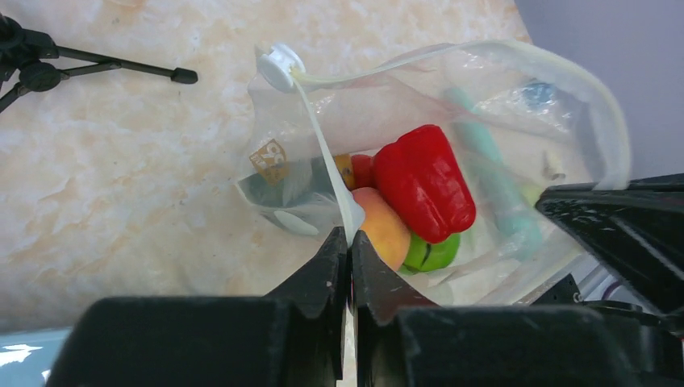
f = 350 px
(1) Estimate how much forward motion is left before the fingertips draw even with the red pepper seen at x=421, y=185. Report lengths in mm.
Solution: ~77 mm
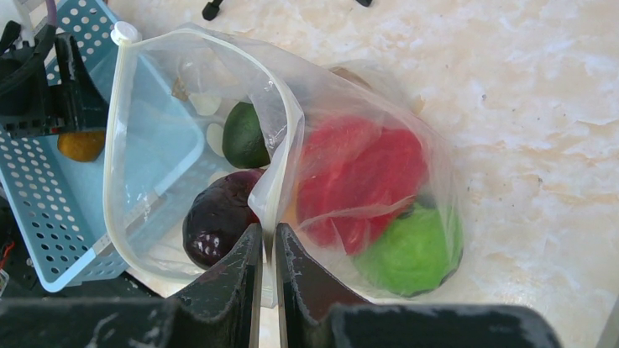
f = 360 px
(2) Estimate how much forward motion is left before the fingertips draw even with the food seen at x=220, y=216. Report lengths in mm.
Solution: ~23 mm
